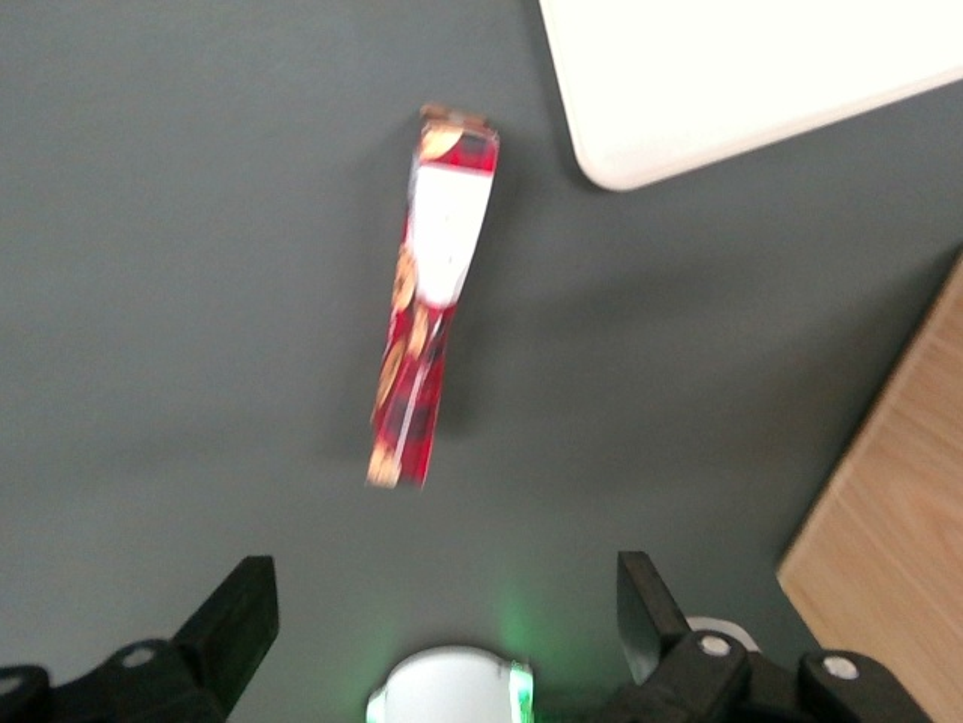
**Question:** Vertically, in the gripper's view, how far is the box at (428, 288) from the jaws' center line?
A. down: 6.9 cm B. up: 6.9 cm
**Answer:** B. up: 6.9 cm

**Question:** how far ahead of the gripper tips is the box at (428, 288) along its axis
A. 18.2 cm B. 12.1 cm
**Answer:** A. 18.2 cm

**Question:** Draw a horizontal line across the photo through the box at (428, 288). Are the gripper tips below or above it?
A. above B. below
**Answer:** B. below

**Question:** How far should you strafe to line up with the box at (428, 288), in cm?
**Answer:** left: 2.0 cm

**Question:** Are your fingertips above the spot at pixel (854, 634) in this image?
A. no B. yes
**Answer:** B. yes

